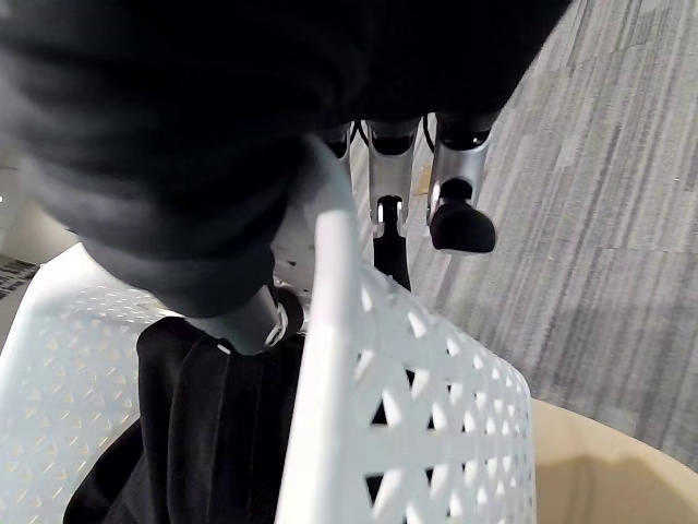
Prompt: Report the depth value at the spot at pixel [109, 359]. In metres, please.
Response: 0.22

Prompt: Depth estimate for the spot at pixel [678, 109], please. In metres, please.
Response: 0.57

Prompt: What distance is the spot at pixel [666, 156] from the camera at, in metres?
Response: 0.56

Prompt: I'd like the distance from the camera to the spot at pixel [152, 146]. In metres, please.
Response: 0.04

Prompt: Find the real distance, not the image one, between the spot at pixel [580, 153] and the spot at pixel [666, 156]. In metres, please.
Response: 0.14

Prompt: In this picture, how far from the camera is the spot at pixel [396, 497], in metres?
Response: 0.07

